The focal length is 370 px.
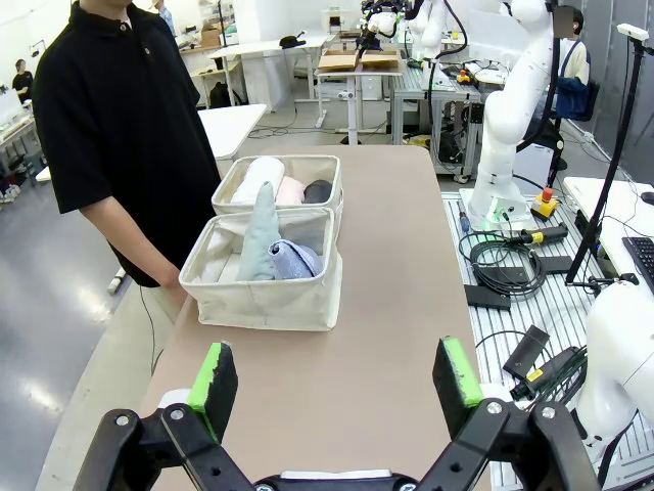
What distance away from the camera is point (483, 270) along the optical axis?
3.106 feet

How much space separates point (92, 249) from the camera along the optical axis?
242.6 centimetres

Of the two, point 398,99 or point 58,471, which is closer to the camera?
point 58,471

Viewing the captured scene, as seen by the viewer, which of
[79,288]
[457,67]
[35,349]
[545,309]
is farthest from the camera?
[457,67]

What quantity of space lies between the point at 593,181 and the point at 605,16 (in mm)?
3066

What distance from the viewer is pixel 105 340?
1772mm

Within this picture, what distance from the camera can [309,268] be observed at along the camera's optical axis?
2.107 feet

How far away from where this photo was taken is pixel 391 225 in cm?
91.1

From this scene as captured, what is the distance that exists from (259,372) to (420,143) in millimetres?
2540

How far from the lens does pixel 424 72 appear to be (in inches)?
93.17

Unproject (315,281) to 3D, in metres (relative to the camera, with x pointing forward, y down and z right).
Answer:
(0.605, 0.052, -0.017)

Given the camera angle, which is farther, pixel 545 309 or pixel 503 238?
pixel 503 238

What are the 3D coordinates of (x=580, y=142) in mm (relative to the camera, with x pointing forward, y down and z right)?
(3337, -1199, 2857)

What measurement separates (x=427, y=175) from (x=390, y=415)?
76.0 cm

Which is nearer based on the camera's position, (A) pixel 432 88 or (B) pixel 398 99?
(A) pixel 432 88

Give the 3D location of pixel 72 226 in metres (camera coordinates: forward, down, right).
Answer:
(2.698, -0.202, -2.213)

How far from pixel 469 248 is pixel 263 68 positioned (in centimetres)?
377.6

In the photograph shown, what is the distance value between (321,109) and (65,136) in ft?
12.273

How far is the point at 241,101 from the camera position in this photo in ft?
14.133

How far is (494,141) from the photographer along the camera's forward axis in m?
0.955

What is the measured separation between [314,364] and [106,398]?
1.462 metres

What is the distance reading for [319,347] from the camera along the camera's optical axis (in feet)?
2.163

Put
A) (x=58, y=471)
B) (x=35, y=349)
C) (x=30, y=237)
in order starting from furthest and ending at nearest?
(x=30, y=237), (x=35, y=349), (x=58, y=471)
